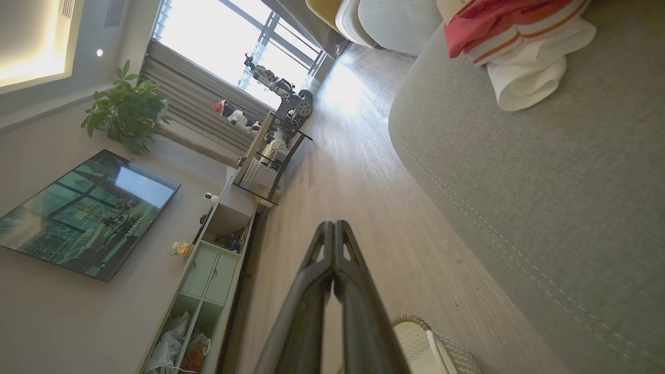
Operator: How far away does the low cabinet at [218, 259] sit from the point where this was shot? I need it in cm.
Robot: 183.1 cm
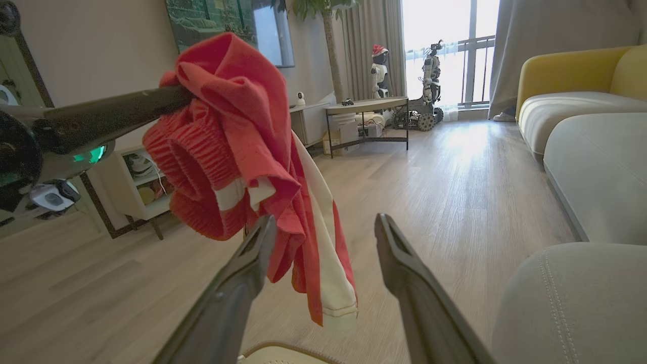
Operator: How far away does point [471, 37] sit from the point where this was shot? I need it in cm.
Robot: 305.6 cm
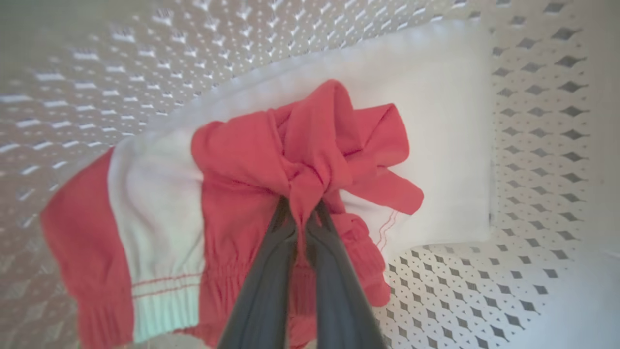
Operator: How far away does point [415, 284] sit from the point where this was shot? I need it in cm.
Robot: 19.4 cm
